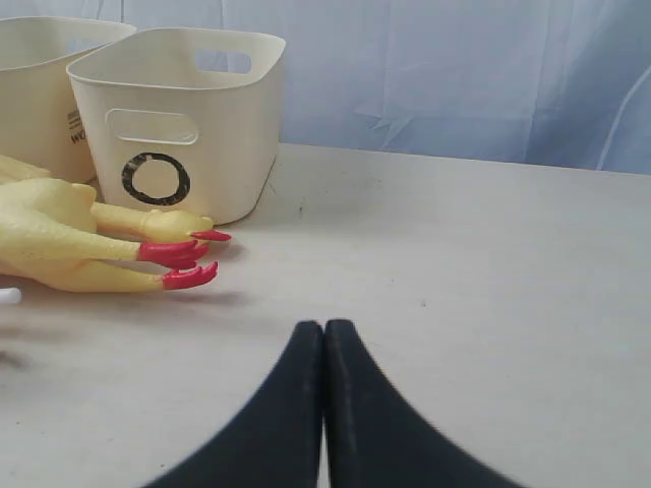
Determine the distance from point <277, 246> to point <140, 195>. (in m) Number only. 0.141
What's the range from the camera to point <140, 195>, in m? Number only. 0.491
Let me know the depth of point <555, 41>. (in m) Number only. 0.703
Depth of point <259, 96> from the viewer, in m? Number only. 0.472
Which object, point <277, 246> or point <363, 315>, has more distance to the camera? point <277, 246>
